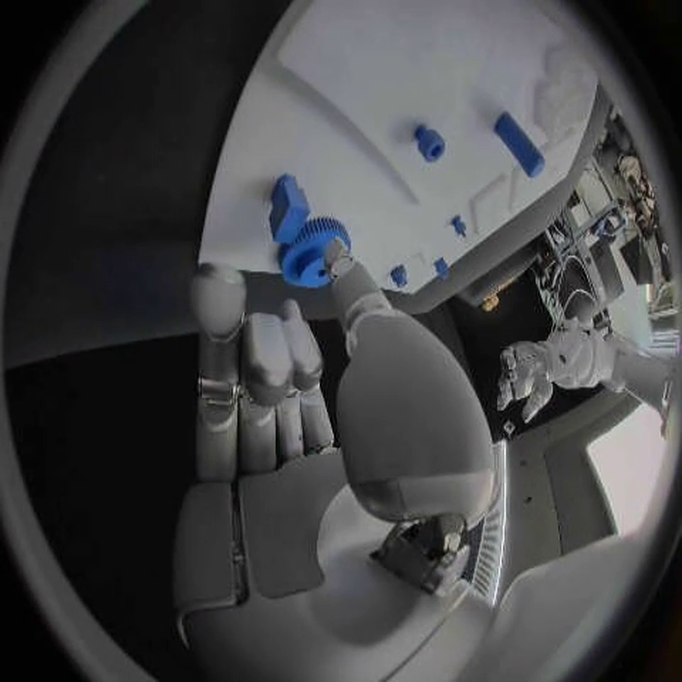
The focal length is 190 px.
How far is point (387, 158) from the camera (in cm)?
9.4
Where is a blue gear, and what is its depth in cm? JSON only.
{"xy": [301, 263], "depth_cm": 13.5}
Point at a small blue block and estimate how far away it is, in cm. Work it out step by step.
Location: (290, 212)
Endpoints: (285, 244), (293, 176)
Size in pixels = sqrt((293 - 285)**2 + (244 - 176)**2) = 68 px
Physical size ~ 3.1 cm
Distance from the camera = focal length * physical size / size in pixels = 190 * 3.1 / 68 = 8.7 cm
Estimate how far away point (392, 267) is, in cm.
24.2
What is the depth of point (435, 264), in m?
0.28
